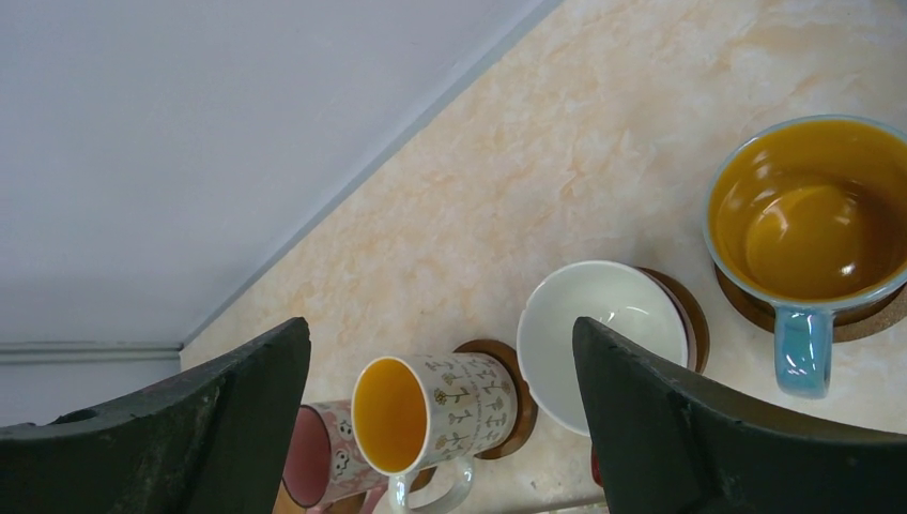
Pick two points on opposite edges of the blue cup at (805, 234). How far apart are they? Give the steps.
Physical span: about 12.9 cm
Opposite edges: (805, 118), (805, 396)
Span in the image = 396 - 118 = 278 px
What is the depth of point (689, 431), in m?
0.078
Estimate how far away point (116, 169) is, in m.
0.528
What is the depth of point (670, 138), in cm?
36.7
